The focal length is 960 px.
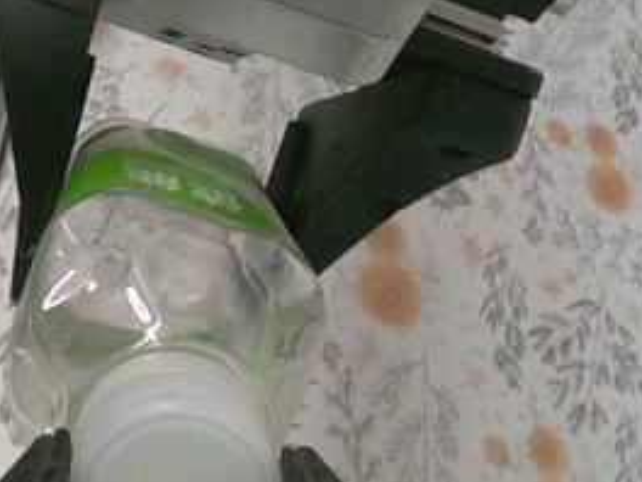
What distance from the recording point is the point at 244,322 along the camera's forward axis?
7.28 inches

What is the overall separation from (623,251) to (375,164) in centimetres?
56.4

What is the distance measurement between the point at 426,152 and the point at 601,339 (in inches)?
20.70

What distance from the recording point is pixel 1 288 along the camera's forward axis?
20.47 inches

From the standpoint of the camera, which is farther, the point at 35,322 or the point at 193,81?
the point at 193,81

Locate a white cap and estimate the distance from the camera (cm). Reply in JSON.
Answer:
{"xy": [173, 480], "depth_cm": 13.6}

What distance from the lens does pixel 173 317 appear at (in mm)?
174

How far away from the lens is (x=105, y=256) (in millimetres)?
178

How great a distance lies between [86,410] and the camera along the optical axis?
0.142m

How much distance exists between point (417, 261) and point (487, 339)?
69 mm

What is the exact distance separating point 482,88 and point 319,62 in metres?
0.063

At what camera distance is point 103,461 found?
133 millimetres

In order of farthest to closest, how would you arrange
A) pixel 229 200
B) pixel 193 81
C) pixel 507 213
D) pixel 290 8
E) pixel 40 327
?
pixel 507 213
pixel 193 81
pixel 229 200
pixel 40 327
pixel 290 8

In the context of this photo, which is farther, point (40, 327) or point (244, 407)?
point (40, 327)

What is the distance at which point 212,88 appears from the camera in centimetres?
63.9

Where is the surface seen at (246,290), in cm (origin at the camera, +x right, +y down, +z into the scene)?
(-1.5, 1.0, 18.8)

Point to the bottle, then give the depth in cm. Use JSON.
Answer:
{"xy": [151, 273], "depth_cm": 17.7}

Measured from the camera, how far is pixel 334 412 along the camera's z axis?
0.576 m

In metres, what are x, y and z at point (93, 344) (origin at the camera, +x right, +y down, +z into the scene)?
(-0.042, 0.019, 0.172)
